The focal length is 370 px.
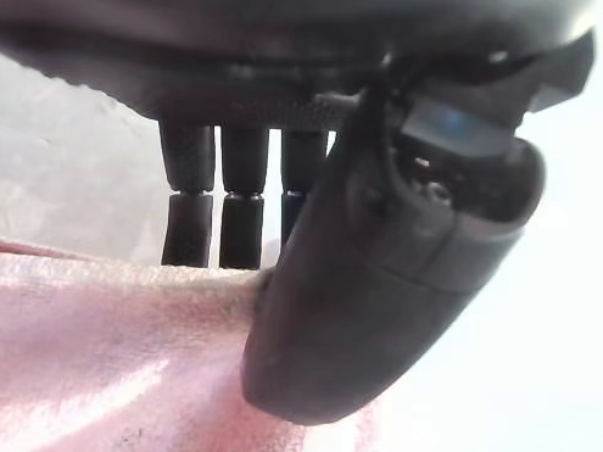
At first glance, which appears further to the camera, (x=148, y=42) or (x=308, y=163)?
(x=308, y=163)

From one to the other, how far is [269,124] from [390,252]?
4.0 cm

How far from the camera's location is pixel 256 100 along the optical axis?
2.47 inches

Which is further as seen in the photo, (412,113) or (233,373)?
(233,373)

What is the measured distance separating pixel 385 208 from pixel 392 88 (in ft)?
0.055

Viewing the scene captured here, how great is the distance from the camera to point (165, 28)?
0.046 m

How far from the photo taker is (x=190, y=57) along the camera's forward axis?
1.99 inches

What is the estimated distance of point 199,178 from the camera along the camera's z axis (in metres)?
0.128

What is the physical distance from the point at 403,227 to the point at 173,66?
0.131ft

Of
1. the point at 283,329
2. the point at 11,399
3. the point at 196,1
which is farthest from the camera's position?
the point at 11,399

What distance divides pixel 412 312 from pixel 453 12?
0.139 feet

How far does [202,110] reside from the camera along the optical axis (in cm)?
6.9

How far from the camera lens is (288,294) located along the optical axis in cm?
7.0

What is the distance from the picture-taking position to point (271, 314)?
0.076m

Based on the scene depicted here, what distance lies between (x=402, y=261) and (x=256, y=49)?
3.6 cm

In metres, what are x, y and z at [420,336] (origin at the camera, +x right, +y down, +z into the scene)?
(0.020, 0.019, 0.062)

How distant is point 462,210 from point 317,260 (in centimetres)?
2.4

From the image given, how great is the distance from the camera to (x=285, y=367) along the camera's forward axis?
7.5cm

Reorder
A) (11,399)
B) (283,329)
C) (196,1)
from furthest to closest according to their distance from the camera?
(11,399)
(283,329)
(196,1)

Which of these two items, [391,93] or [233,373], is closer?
[391,93]

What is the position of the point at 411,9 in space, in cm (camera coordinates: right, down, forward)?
(1.3, -2.5, 4.4)

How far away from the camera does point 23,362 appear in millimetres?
107

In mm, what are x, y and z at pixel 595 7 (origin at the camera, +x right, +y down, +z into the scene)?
(35, -26, 44)
